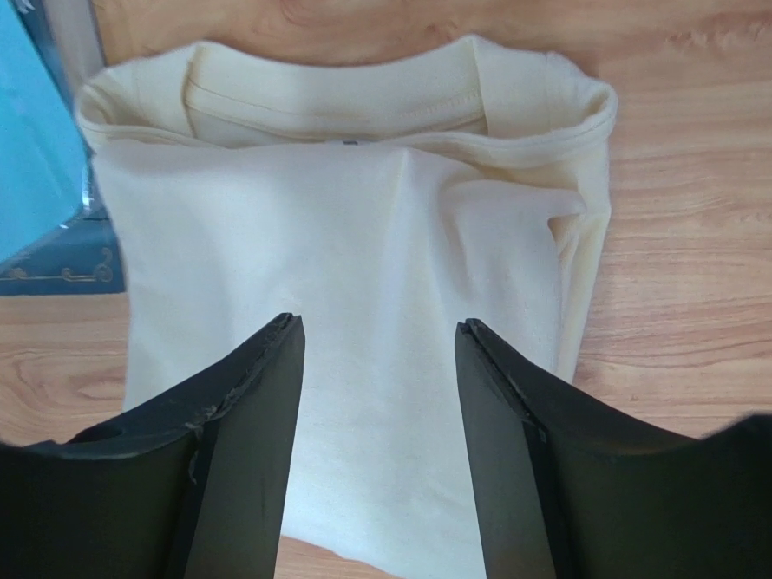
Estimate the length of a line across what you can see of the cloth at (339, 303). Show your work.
Physical size ~ 20.6 cm
Opposite edges: (130, 297), (586, 311)
Apparent size = sqrt((586 - 130)**2 + (311 - 297)**2) = 456 px
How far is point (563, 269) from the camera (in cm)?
22.6
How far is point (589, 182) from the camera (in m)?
0.224
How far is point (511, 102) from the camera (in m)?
0.223
